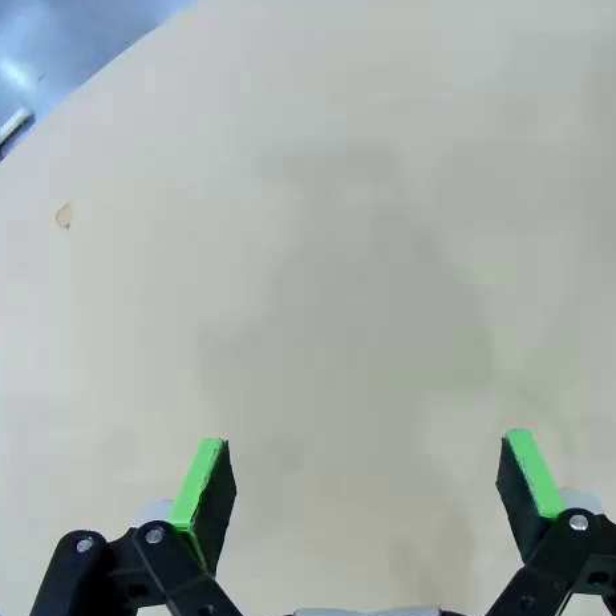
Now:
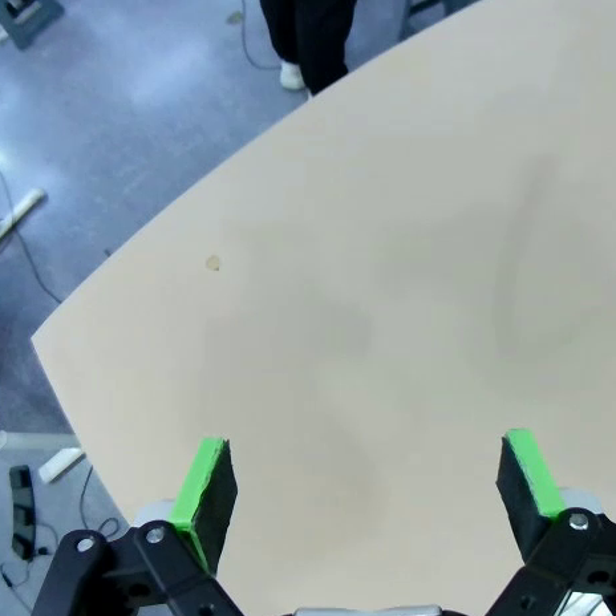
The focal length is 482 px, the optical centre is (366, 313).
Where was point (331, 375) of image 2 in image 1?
[203, 424]
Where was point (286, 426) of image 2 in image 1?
[135, 493]
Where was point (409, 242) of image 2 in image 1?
[367, 193]
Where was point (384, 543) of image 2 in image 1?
out of view
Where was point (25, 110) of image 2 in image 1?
[23, 27]
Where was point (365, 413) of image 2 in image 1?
[255, 499]
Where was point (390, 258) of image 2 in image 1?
[328, 221]
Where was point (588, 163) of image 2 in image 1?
out of view
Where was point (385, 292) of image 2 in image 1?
[310, 286]
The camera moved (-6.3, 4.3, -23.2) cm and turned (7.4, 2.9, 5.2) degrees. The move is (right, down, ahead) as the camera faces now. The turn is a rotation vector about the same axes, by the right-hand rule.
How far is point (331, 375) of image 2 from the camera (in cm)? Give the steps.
In image 1: (203, 424)
Lens distortion: too large to triangulate
Depth by eye ≈ 47.6 cm
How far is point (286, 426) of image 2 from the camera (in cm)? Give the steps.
In image 1: (135, 493)
Lens distortion: too large to triangulate
Depth by eye ≈ 46.8 cm
